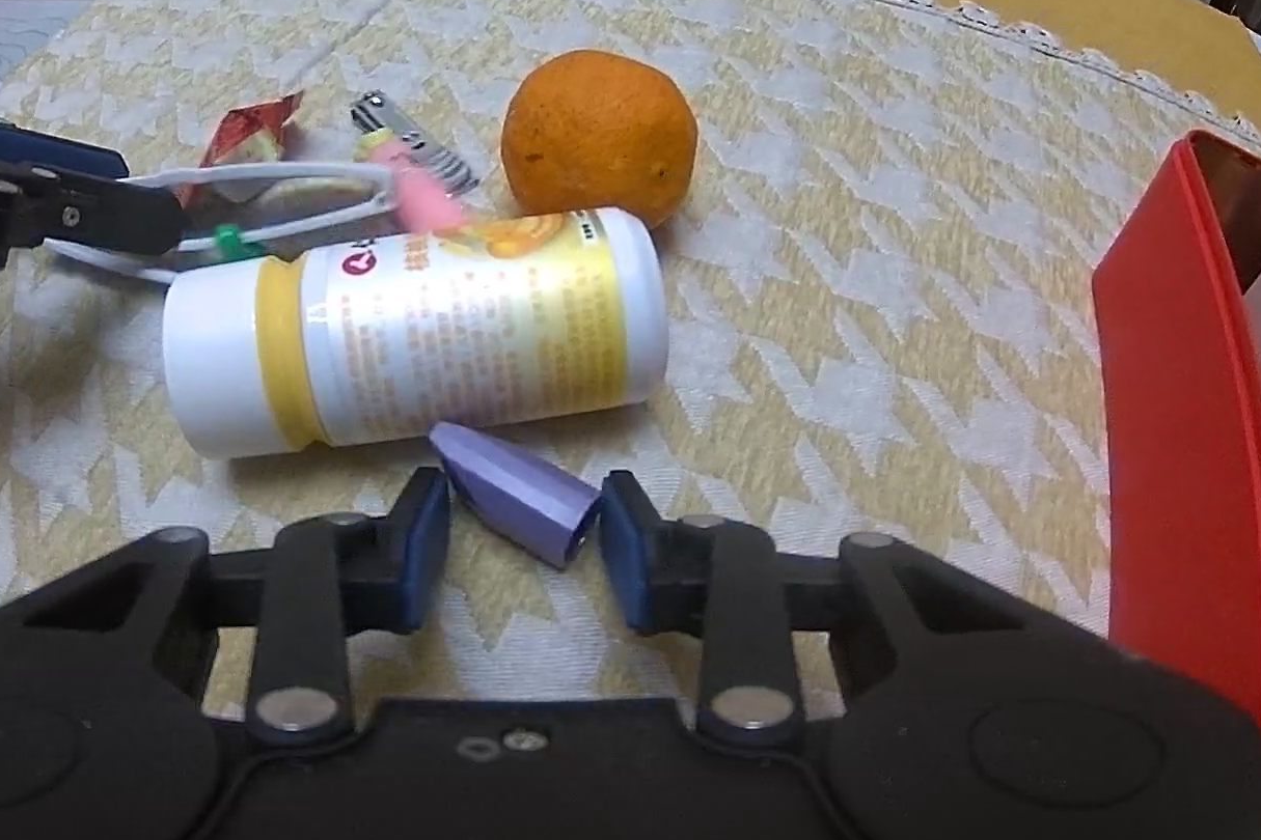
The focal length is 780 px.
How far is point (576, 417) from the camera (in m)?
0.19
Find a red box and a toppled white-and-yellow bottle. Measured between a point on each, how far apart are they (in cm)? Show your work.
Red box: pixel (1167, 429), depth ≈ 14.2 cm
Toppled white-and-yellow bottle: pixel (420, 331), depth ≈ 15.4 cm
Gap across the image ≈ 18.3 cm
Depth gap = 15.4 − 14.2 = 1.2 cm
Distance = √(gap across the image² + depth gap²) = √(18.3² + 1.2²) = 18.3 cm
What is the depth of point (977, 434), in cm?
17.9
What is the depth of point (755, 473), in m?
0.18
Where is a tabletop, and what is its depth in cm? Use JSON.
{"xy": [856, 180], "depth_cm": 23.8}
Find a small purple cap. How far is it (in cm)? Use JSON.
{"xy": [519, 492], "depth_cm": 14.2}
